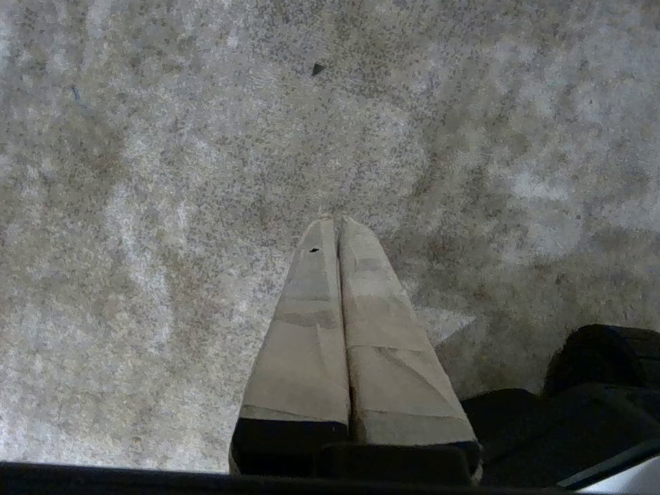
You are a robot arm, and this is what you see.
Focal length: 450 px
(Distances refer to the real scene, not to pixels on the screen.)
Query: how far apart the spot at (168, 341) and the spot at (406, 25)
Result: approx. 42.8 cm
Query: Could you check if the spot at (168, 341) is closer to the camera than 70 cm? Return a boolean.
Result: true
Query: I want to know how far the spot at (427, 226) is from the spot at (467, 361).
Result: approx. 17.2 cm
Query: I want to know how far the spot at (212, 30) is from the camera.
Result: approx. 43.7 cm
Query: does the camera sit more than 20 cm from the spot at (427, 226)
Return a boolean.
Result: true
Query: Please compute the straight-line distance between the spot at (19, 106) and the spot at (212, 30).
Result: approx. 21.8 cm
